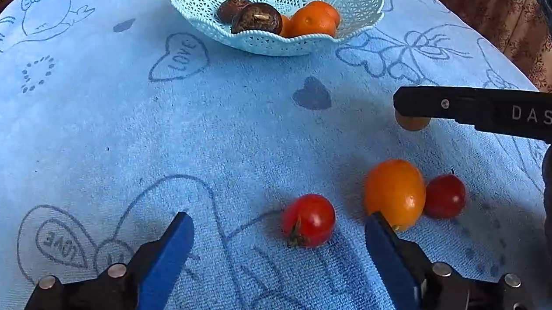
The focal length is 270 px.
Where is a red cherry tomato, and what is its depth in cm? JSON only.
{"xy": [307, 221], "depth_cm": 12.1}
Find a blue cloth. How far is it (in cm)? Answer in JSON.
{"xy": [94, 118], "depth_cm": 17.9}
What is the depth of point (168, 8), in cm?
29.3
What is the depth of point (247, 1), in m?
0.255
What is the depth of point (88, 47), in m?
0.242
